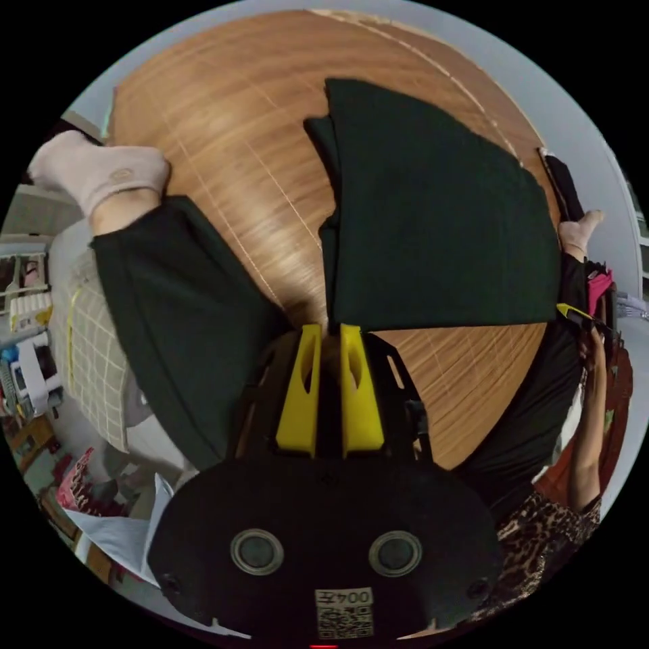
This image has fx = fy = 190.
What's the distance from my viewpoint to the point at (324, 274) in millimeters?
232mm, roughly.
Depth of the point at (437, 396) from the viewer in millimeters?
I'd say 305mm.
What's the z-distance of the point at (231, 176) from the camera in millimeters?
The depth is 182mm.
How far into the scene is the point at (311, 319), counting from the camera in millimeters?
Its depth is about 242mm.
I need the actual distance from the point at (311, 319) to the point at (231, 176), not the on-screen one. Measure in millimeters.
My estimate is 225mm.
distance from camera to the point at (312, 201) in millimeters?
Estimated at 210mm.
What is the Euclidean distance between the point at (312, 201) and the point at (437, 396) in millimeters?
Just about 371mm.
